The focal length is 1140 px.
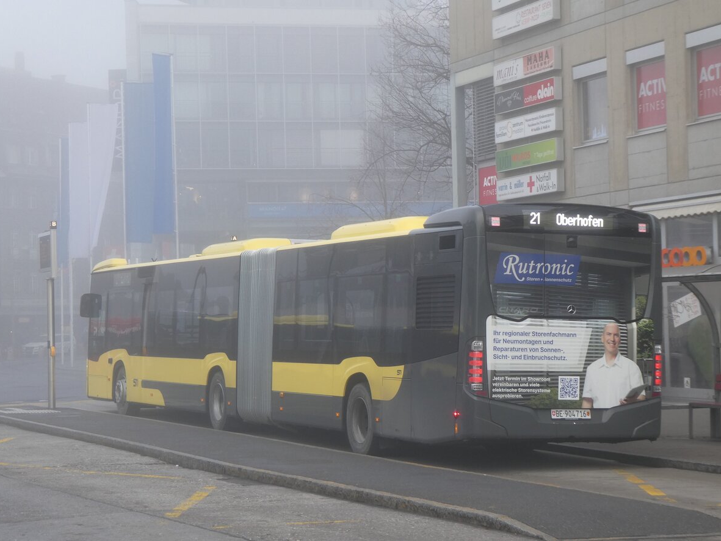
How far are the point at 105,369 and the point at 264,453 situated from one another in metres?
10.7

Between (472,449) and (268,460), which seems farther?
(472,449)

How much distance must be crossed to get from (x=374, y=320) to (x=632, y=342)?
3.18 meters

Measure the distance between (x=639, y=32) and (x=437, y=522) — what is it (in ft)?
48.2

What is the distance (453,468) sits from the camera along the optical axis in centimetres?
1313

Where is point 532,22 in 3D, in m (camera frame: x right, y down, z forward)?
(3.59, -5.19, 23.77)

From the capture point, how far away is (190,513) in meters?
9.37

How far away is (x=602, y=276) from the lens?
520 inches

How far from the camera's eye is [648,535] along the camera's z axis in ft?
26.4

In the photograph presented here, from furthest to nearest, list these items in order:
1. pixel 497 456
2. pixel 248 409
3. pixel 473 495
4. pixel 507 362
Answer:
pixel 248 409 > pixel 497 456 > pixel 507 362 > pixel 473 495

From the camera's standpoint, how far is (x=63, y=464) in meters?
13.3

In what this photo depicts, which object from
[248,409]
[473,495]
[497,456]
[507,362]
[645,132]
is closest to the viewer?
[473,495]

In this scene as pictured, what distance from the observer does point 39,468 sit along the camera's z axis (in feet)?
42.4

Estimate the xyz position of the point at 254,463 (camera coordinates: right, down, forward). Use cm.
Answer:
(-118, 214, 1266)

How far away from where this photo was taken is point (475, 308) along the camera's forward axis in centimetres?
1249

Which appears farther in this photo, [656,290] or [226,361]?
[226,361]

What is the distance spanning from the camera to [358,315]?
14734mm

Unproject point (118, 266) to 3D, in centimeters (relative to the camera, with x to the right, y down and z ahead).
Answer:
(-517, -8, 2425)

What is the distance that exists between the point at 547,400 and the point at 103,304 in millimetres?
13610

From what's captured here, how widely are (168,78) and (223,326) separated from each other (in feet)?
97.6

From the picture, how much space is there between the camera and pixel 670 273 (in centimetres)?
2116

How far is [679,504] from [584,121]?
557 inches

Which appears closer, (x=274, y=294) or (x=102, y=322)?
(x=274, y=294)
